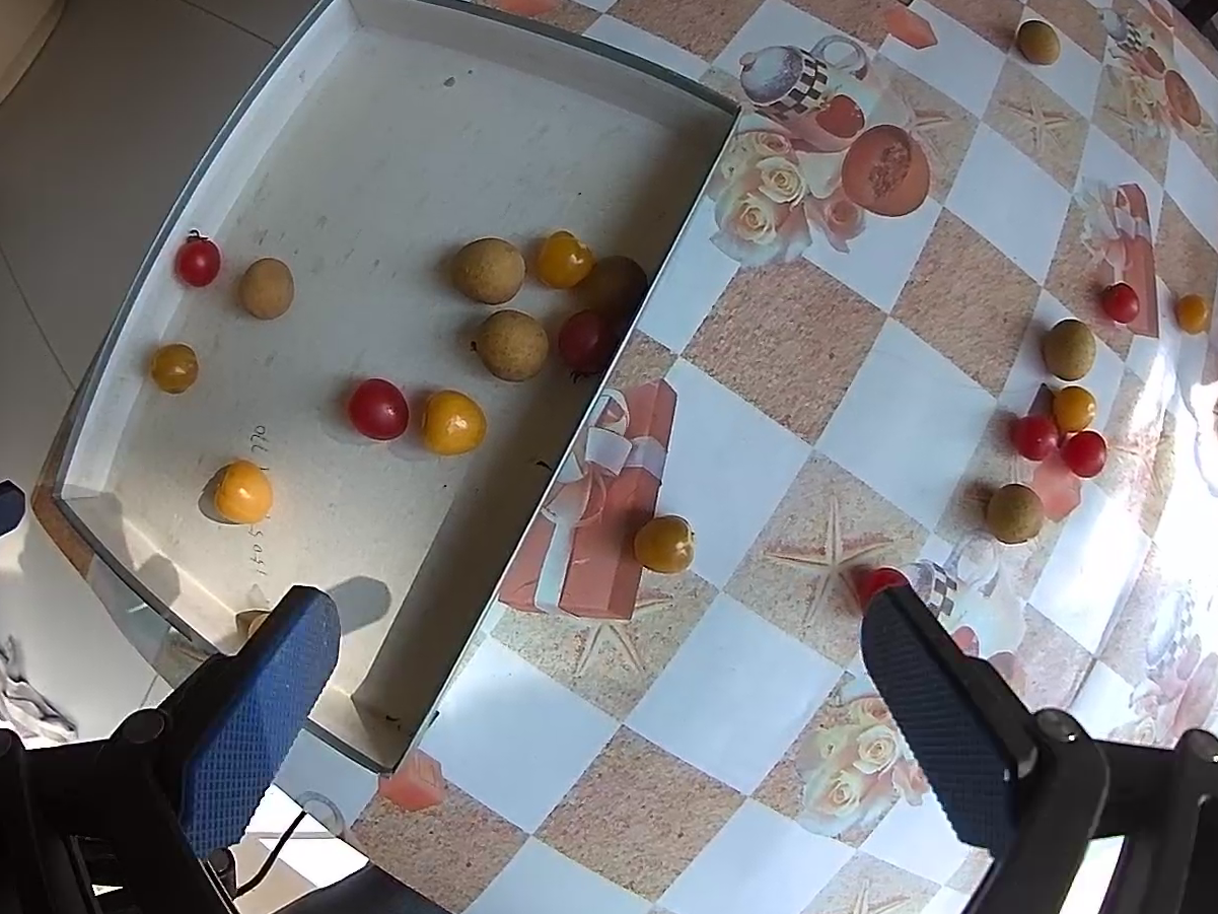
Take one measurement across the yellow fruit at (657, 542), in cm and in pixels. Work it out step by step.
Actual span ≈ 2.2 cm
Endpoints: (633, 539), (694, 548)
Span in the image = √((694 − 633)² + (548 − 539)²) = 62 px
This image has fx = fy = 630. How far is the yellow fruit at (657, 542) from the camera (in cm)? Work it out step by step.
Depth = focal length × actual span ÷ span in the image = 630 × 2.2 ÷ 62 = 22.4 cm
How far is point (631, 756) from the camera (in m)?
0.223
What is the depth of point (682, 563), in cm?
21.8
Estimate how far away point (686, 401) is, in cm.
24.0
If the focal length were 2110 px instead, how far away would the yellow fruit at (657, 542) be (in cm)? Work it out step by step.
Depth = focal length × actual span ÷ span in the image = 2110 × 2.2 ÷ 62 = 74.9 cm
